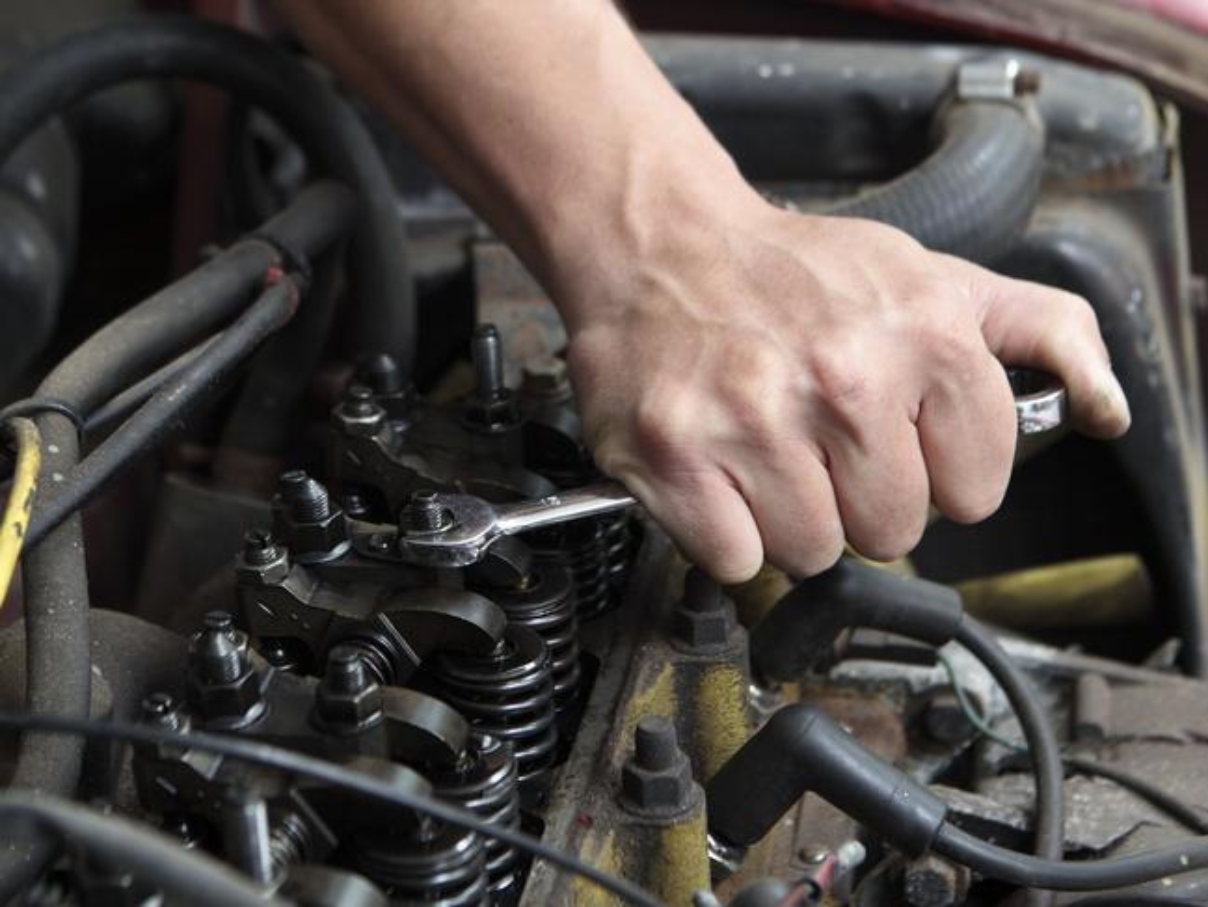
The valve spring at pixel (488, 801) has a depth from the camera of 589 millimetres.
The metal spring coil at pixel (505, 695) has a depth from the camera of 627 millimetres.
The radiator hose at pixel (965, 183) has a depth from the camera of 819 millimetres.
Point (1046, 593) has a depth from the camera of 978 millimetres.
The wrench at pixel (609, 498) has a depth from the camera of 672 millimetres.
